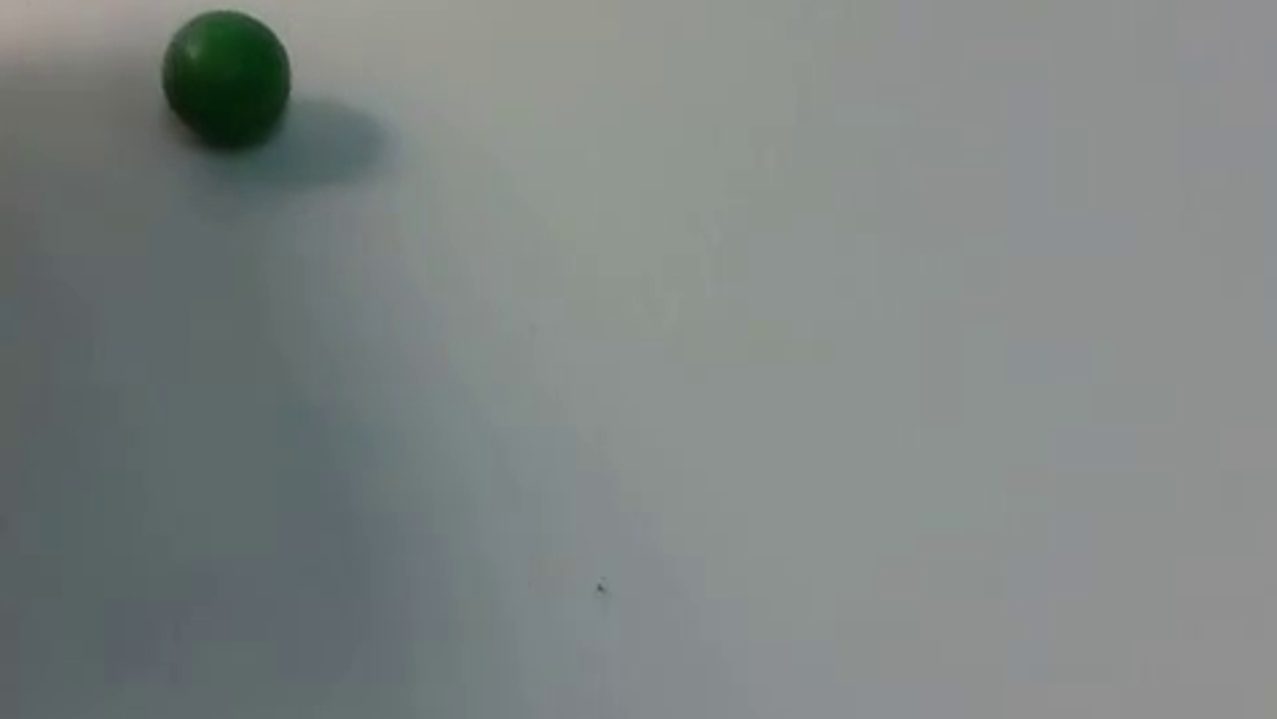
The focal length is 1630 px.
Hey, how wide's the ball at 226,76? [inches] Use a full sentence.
To grasp the ball at 226,76, the gripper must open about 1.7 in.
